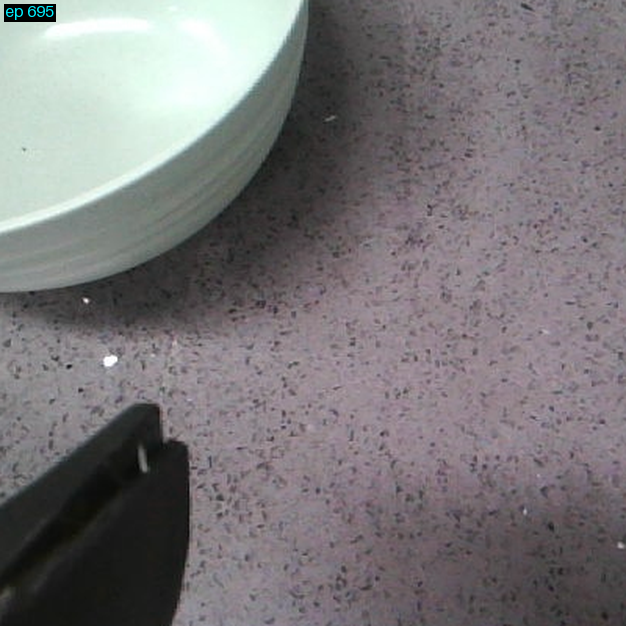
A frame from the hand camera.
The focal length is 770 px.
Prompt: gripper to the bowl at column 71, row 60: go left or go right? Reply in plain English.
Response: Measured against the claw, the bowl at column 71, row 60 lies left.

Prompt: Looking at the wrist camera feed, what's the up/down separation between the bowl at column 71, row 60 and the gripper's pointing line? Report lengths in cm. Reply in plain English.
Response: The TCP, moving up or down in the tool frame to center on the bowl at column 71, row 60, needs to go 2.8 centimetres up.

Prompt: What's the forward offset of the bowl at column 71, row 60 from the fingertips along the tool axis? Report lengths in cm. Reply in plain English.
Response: The axial distance from the jaws to the bowl at column 71, row 60 is 23.5 centimetres.

